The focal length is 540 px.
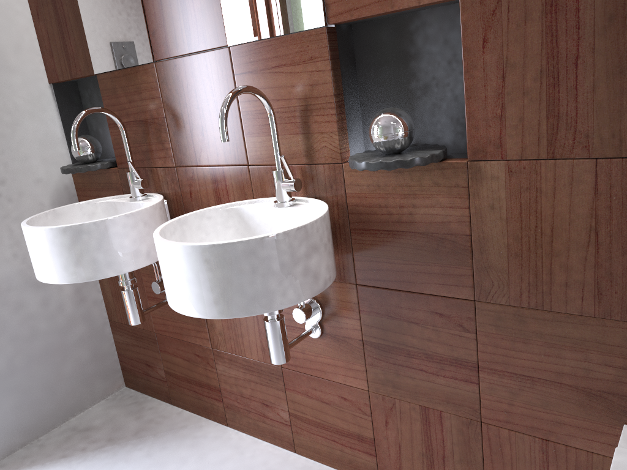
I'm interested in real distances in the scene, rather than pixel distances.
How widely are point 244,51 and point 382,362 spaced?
35.1 inches

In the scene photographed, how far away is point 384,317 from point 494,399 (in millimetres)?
321

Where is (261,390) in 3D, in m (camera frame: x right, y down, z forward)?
(-0.17, 0.51, 1.78)

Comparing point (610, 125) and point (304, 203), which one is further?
point (304, 203)

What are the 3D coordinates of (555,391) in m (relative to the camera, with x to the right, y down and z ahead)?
(0.52, 0.34, 1.17)

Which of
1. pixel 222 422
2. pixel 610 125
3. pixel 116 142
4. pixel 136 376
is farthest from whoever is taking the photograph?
pixel 136 376

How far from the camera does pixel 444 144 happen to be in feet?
4.20

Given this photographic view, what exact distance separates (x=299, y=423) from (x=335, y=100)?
1016mm

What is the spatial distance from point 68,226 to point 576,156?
4.10 feet

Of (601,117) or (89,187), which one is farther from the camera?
(89,187)

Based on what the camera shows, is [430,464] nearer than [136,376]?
Yes

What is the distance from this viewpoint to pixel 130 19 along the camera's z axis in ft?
5.33

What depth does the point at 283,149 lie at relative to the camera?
4.68 ft

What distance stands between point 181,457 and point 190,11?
1409 millimetres

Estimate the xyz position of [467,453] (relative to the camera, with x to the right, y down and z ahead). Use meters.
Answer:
(0.39, 0.55, 1.36)

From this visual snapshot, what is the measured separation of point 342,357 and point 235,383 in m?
0.51

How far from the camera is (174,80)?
159 cm

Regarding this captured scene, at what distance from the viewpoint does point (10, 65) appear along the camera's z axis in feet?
6.21

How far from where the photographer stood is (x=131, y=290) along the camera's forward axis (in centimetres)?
176

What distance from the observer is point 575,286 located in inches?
42.5

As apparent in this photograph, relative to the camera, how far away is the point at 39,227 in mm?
1501

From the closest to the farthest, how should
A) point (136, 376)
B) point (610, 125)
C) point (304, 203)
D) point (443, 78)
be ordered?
1. point (610, 125)
2. point (443, 78)
3. point (304, 203)
4. point (136, 376)

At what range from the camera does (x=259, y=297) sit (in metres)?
1.13
